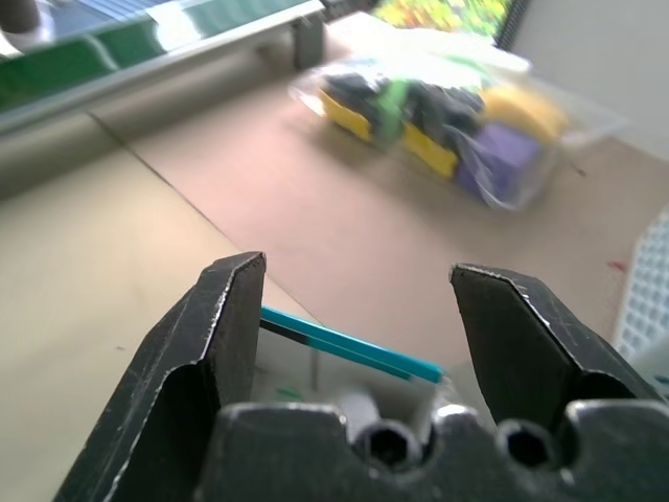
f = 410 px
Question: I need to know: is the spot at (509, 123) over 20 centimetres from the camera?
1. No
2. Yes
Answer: 2.

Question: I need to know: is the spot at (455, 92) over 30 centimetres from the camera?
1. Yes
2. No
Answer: 1.

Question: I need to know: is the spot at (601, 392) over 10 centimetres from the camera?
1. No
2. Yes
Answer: 1.

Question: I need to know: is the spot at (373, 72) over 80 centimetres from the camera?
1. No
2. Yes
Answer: 1.

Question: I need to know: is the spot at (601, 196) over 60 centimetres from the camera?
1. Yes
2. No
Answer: 2.

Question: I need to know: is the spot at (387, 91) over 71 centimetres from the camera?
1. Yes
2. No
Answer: 2.

